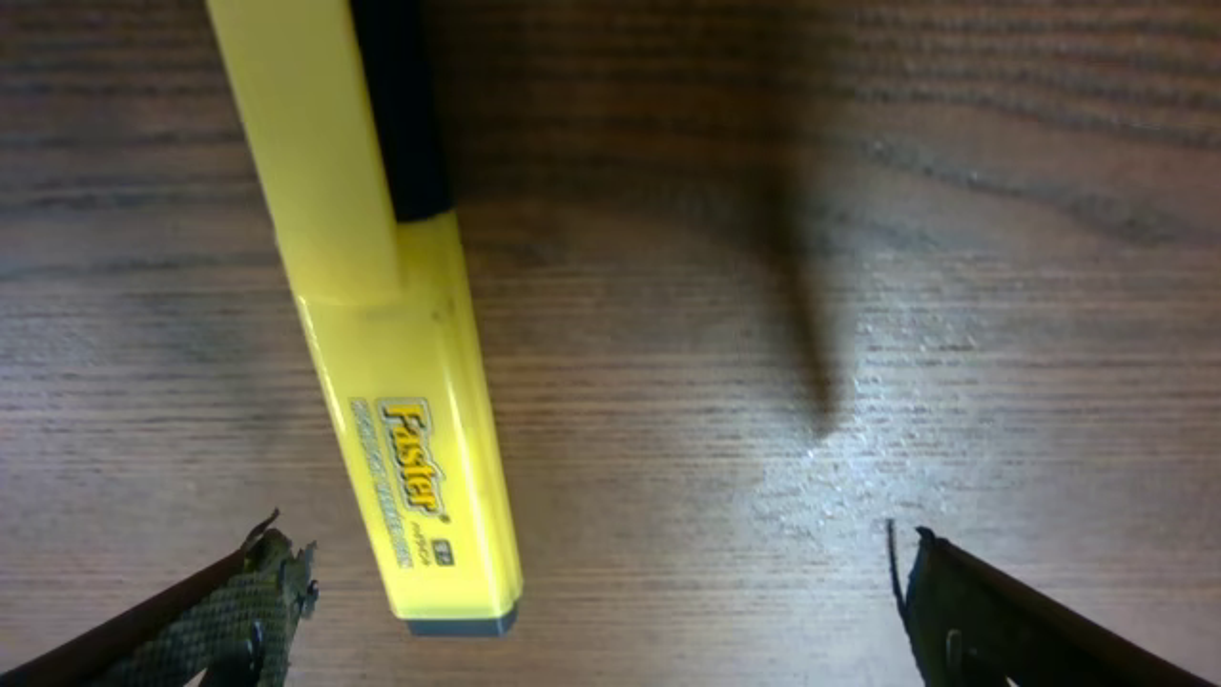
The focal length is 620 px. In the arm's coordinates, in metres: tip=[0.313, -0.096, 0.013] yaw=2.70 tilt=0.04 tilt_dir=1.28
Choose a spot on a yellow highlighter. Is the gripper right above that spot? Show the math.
Yellow highlighter: at (325, 56)
Spot straight below the gripper: (604, 470)
Error right in the image: about -0.032 m
Error up in the image: about 0.071 m
Image right, in the arm's axes = (cos(yaw), sin(yaw)) = (cos(2.70), sin(2.70)) = (-0.904, 0.427)
Image up, in the arm's axes = (-sin(yaw), cos(yaw)) = (-0.427, -0.904)
Move = error right * image right + error up * image up = -0.032 * (-0.904, 0.427) + 0.071 * (-0.427, -0.904) = (-0.001, -0.078) m
Target = tip + move = (0.313, -0.096) + (-0.001, -0.078) = (0.312, -0.174) m
Length of the move = sqrt((-0.001)^2 + (-0.078)^2) = 0.078 m
Lined up (within 0.02 m)? 0.078 >= 0.02, so no
